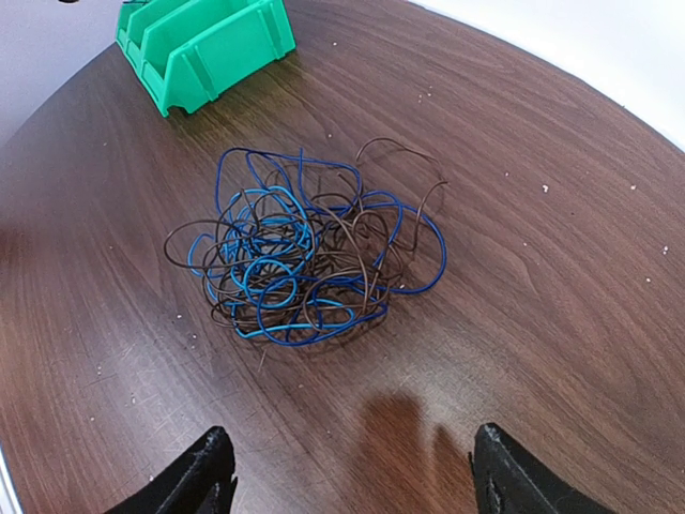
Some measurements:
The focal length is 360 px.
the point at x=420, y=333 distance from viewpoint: 8.5 inches.
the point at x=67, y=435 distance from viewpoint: 8.4 inches.
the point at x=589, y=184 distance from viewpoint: 9.5 inches.
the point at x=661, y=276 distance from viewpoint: 7.8 inches.
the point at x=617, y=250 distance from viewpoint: 8.5 inches.
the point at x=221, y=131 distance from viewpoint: 13.0 inches.
